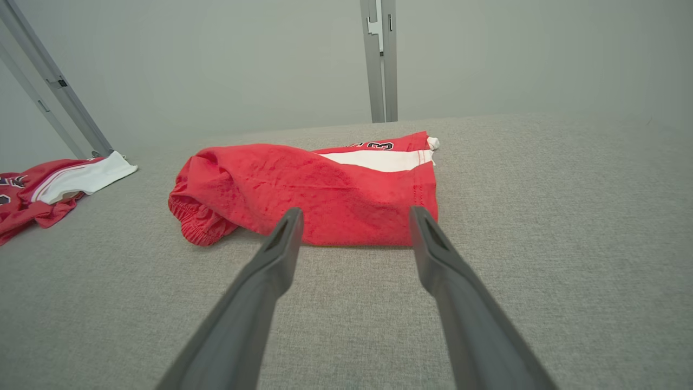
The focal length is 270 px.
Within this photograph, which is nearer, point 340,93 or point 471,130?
point 471,130

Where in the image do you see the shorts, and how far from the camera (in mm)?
(325,190), 242 mm

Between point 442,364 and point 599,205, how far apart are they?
0.700ft

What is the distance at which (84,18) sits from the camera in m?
0.695

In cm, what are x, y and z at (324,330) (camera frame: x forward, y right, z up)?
(19.2, -1.6, -9.8)

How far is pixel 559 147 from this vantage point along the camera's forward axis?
12.87 inches

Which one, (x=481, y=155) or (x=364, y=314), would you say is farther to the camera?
(x=481, y=155)

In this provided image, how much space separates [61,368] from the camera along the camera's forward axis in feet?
0.666

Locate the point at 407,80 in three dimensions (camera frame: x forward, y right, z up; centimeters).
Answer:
(70.6, 16.1, 30.0)

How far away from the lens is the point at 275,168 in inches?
10.03

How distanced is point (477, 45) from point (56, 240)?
2.820ft

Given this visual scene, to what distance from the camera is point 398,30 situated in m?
0.638

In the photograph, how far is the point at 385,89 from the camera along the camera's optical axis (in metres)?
0.726

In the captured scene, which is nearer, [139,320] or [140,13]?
[139,320]

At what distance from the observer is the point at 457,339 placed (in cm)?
6.6

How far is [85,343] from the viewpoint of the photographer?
214 millimetres

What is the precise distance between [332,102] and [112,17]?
0.642 m

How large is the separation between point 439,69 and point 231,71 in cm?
56.6
